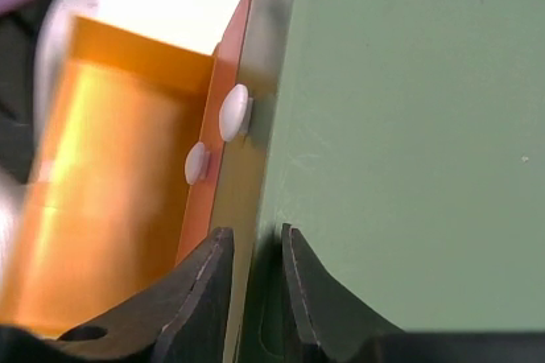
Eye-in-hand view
How far does the camera sit from the green drawer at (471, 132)?
[A] 69.2 cm [B] 35.9 cm [C] 18.6 cm
[C] 18.6 cm
The green drawer sits on which side of the fingers, left or right?
[A] left [B] right
[B] right
